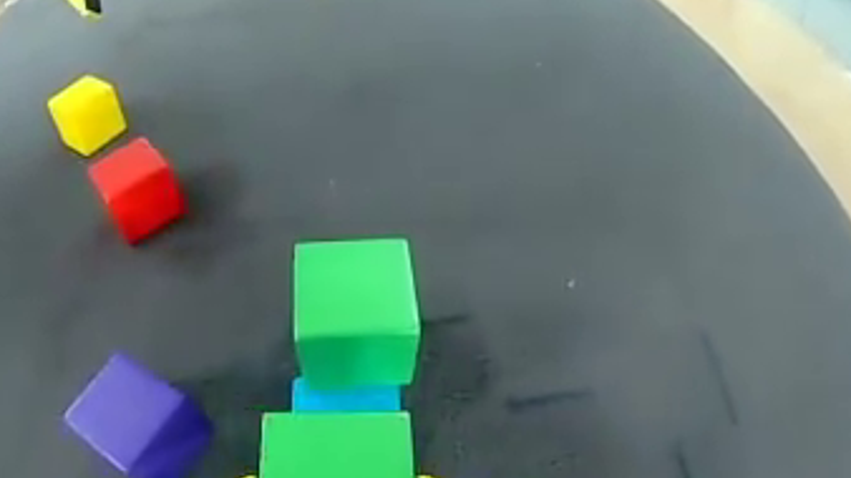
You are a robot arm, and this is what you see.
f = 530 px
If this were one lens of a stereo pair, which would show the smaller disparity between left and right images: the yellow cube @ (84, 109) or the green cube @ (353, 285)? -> the yellow cube
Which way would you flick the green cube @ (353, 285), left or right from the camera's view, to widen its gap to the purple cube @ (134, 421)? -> right
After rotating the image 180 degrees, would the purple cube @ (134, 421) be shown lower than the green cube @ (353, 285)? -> no
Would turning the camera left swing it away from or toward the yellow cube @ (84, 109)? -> toward
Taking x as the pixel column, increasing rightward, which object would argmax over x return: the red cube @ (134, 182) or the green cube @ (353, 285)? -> the green cube
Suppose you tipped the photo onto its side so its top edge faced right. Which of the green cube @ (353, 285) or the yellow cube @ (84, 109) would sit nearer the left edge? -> the green cube
